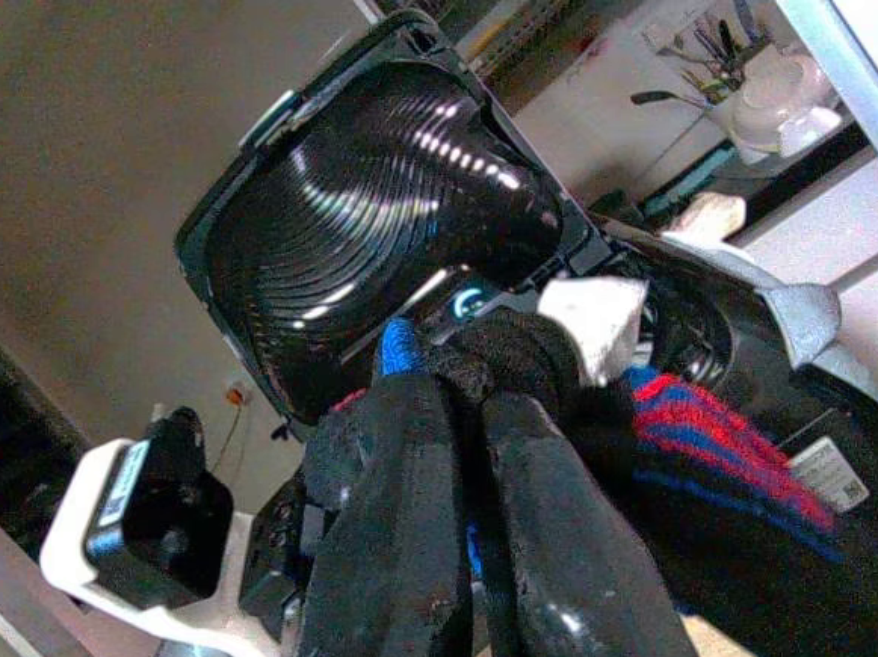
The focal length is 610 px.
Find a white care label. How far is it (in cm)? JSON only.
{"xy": [818, 467], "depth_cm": 35.5}
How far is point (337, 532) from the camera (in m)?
0.066
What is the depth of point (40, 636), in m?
0.510
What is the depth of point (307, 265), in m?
0.773
